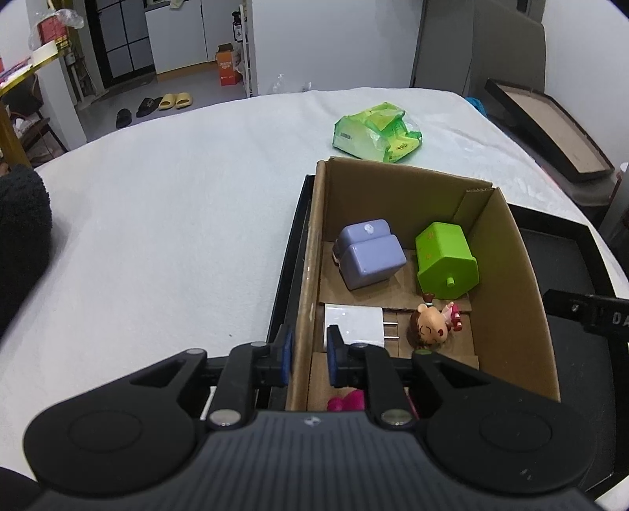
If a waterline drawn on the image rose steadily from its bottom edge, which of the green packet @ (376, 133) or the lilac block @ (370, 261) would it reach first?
the lilac block
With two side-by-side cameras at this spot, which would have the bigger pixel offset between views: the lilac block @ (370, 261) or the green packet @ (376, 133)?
the lilac block
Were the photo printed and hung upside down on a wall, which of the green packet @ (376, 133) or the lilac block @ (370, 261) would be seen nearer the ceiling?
the lilac block
